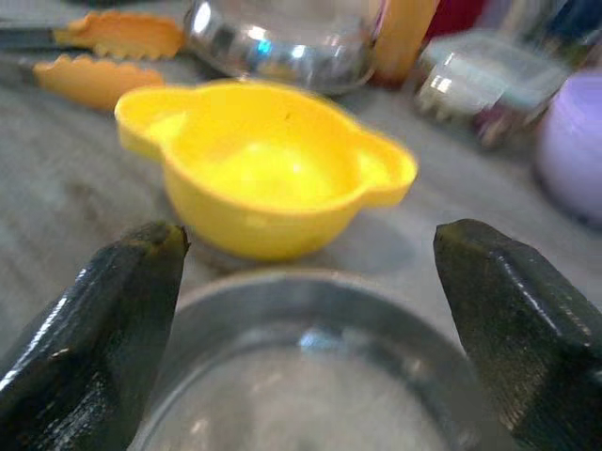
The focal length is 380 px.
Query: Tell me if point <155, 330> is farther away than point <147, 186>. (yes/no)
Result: no
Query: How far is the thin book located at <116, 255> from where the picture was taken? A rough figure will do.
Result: I'd need a view that shows the thin book, and this one doesn't.
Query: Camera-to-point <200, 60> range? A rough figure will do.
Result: Maybe 332 mm.
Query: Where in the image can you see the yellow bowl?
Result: <267, 183>
